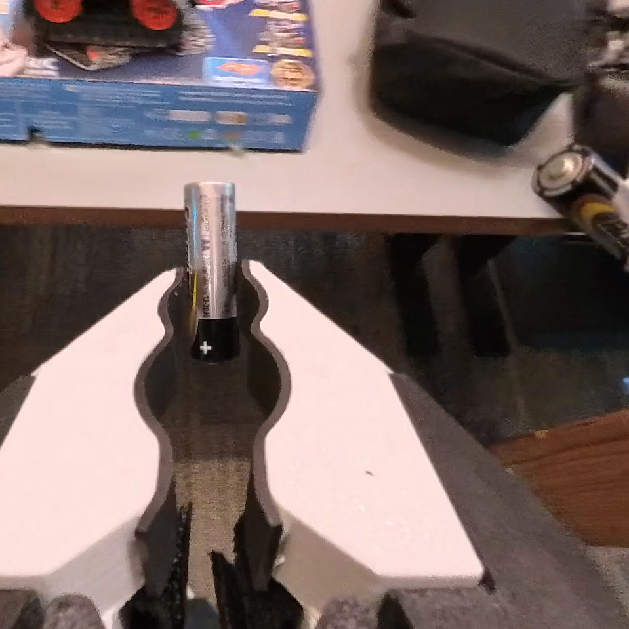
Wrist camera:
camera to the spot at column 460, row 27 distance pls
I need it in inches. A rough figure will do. 19
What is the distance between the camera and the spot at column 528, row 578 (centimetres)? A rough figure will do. 7
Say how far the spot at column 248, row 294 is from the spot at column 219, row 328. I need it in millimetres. 25
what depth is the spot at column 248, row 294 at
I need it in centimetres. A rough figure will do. 12
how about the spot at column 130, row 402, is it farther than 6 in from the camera No.
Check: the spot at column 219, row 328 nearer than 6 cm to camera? No.
